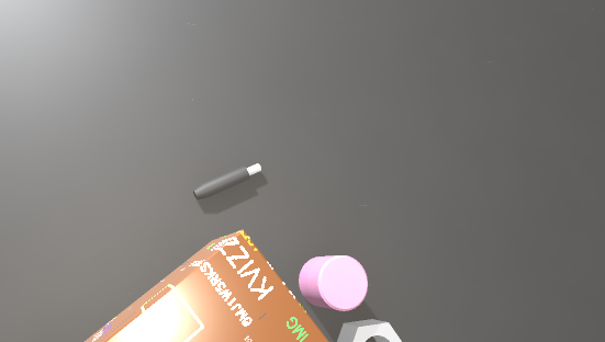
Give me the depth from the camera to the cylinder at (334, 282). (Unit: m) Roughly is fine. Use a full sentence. The camera is separated from the cylinder at (334, 282) by 0.26 m.
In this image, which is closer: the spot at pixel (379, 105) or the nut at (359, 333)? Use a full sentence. The spot at pixel (379, 105) and the nut at (359, 333) differ in depth, and the closer of them is the nut at (359, 333).
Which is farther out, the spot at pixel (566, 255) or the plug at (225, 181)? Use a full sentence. Between the plug at (225, 181) and the spot at pixel (566, 255), the one that lies farther from the camera is the spot at pixel (566, 255).
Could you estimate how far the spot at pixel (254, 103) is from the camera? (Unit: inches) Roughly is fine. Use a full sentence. In this image, the depth of the spot at pixel (254, 103) is roughly 12 in.
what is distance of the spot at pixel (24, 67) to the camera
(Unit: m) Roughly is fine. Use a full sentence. Measured from the camera, the spot at pixel (24, 67) is 0.25 m away.
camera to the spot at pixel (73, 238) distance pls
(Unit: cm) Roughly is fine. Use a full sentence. From the viewpoint of this photo, the spot at pixel (73, 238) is 24 cm away.
